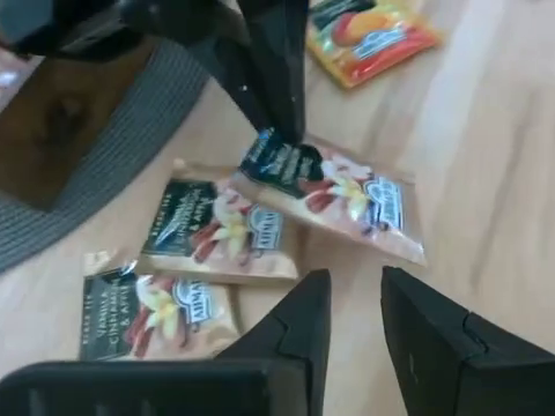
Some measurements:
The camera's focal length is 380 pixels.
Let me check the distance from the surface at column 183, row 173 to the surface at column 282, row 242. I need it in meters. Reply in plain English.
The surface at column 183, row 173 and the surface at column 282, row 242 are 0.073 meters apart.

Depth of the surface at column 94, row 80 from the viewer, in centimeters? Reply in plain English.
Looking through the camera, the surface at column 94, row 80 is about 23.0 centimeters away.

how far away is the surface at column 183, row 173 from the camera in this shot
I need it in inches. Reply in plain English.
In camera coordinates, the surface at column 183, row 173 has a depth of 8.2 inches.

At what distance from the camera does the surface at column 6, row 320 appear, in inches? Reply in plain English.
The estimated depth of the surface at column 6, row 320 from the camera is 7.8 inches.

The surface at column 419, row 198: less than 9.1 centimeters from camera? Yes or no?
No.

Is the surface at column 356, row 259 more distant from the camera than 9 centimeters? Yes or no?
Yes.

